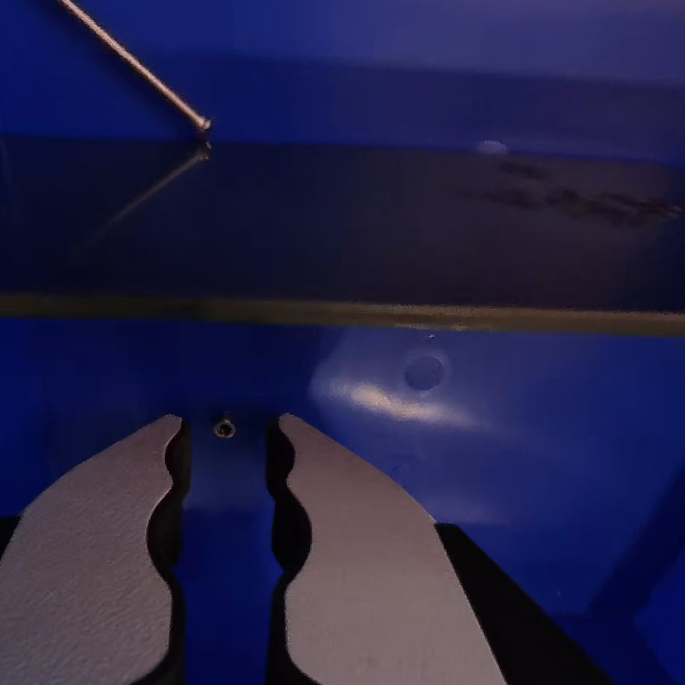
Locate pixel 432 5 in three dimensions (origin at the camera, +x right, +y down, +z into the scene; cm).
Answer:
(1.2, -5.2, 11.4)

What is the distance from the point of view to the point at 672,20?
0.399ft

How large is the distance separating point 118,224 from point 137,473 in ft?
0.164

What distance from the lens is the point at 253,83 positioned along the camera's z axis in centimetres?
11.2

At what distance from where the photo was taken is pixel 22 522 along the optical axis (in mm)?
82

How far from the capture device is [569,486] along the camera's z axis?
16.8cm

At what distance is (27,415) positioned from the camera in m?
0.122

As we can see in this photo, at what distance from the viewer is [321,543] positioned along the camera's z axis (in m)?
0.087

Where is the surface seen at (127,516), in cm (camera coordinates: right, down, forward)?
(-3.5, 2.8, 8.6)

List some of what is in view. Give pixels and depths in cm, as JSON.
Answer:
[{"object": "dark divider panel", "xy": [292, 226], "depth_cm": 7.0}, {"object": "small metal nut", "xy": [223, 428], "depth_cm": 14.3}, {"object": "long thin screw", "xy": [120, 47], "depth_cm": 10.4}]

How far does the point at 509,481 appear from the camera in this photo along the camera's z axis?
0.538ft

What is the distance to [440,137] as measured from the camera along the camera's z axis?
0.122 meters
